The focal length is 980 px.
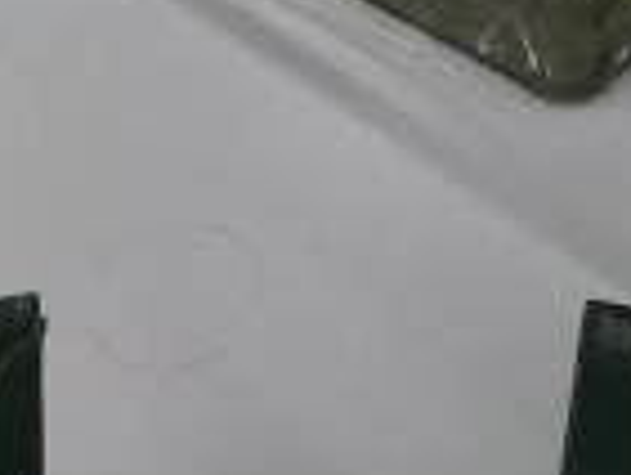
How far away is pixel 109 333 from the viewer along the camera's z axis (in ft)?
0.663

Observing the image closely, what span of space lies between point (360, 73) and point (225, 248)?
61mm

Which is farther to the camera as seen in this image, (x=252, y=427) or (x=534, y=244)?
(x=534, y=244)

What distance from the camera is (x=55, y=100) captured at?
0.253 metres

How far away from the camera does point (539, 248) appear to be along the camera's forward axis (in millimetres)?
204

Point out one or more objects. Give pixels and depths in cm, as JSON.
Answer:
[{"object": "faint red circle", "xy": [167, 302], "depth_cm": 20.6}]

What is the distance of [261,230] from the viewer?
0.216 m

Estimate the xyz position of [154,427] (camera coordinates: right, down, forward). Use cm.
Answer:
(-3.2, 3.7, 18.6)

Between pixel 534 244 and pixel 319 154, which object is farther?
pixel 319 154

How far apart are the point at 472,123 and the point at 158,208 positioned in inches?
2.93

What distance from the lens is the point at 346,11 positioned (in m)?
0.262

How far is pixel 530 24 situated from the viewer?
219 mm

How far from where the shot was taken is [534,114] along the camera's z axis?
22.9cm

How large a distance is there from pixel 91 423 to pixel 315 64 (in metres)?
0.110

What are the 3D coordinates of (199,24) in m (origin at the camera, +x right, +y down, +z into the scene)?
(-0.032, -0.058, 0.266)

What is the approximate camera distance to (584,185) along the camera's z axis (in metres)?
0.213

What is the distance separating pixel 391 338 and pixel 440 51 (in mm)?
86

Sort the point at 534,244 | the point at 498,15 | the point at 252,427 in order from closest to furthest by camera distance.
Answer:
the point at 252,427
the point at 534,244
the point at 498,15
